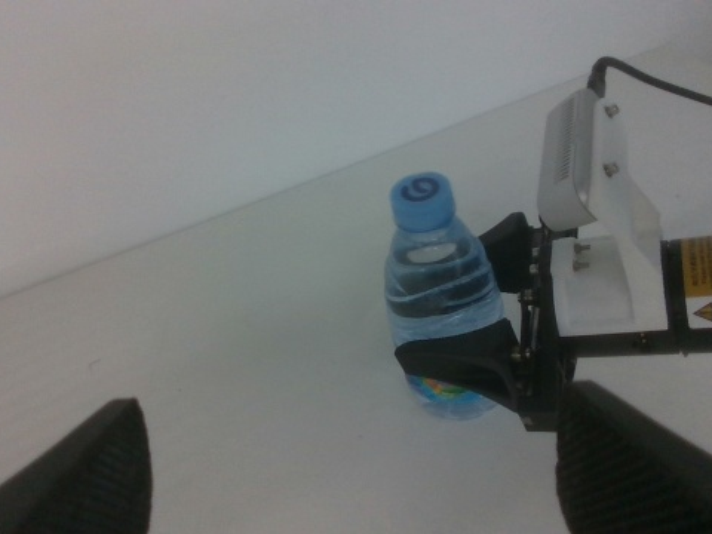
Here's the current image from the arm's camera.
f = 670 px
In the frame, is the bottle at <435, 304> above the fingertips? yes
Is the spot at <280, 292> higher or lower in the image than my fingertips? higher
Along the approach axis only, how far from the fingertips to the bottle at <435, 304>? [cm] 21.7 cm
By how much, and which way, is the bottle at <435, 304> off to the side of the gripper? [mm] 47 mm right
